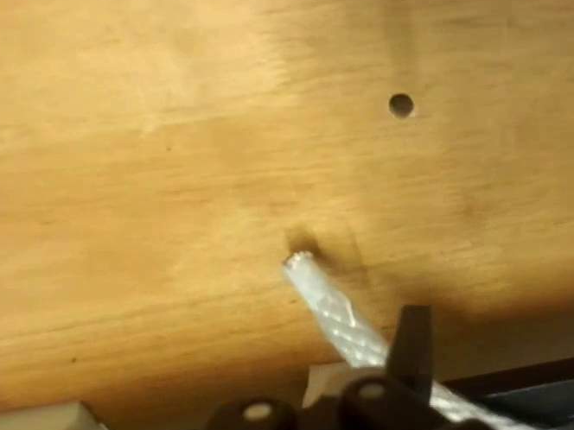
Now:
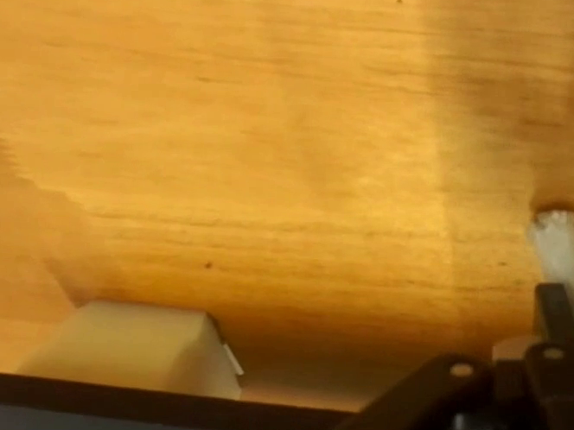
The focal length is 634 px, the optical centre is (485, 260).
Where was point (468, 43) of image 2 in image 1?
[220, 165]
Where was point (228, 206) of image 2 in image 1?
[81, 309]
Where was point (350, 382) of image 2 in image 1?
hidden
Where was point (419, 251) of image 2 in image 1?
[232, 307]
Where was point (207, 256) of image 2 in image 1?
[72, 353]
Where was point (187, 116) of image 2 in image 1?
[36, 251]
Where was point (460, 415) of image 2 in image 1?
on the gripper
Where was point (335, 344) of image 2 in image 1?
[191, 397]
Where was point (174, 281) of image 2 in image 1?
[47, 381]
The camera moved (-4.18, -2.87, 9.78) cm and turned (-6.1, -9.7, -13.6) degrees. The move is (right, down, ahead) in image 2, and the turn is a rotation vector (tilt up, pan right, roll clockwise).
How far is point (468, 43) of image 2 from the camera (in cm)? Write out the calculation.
Same point in image 1: (220, 165)
Lens distortion: small
Without the rotation = (220, 165) rotated by (6.1, 9.7, 13.6) degrees = (369, 55)
Parallax in x = 369 - 468 = -99 px
Pixels from centre = 369 - 485 = -116 px
Depth = (focal length * move right - pixels from centre * move ahead) / parallax = (634 * (-4.18) - (-116) * 9.78) / (-99) = (-2650.12 - (-1134.48)) / (-99) = -1515.64 / (-99) = 15.3 cm
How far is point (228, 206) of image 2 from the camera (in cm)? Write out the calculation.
Same point in image 1: (81, 309)
Lens distortion: small
Without the rotation = (81, 309) rotated by (6.1, 9.7, 13.6) degrees = (224, 164)
Parallax in y = 164 - 206 = -42 px
Pixels from centre = 164 - 260 = -96 px
Depth = (focal length * move down - pixels from centre * move ahead) / parallax = (634 * (-2.87) - (-96) * 9.78) / (-42) = (-1819.58 - (-938.88)) / (-42) = -880.7 / (-42) = 21.0 cm
